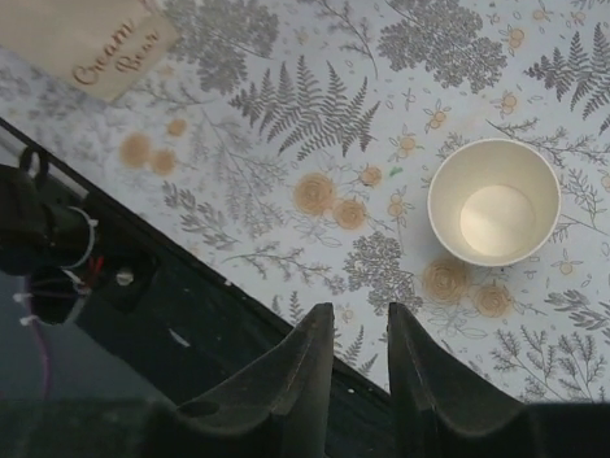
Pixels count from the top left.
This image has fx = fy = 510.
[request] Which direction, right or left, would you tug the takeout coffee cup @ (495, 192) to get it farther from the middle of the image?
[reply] right
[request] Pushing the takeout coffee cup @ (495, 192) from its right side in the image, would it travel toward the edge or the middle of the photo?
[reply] the middle
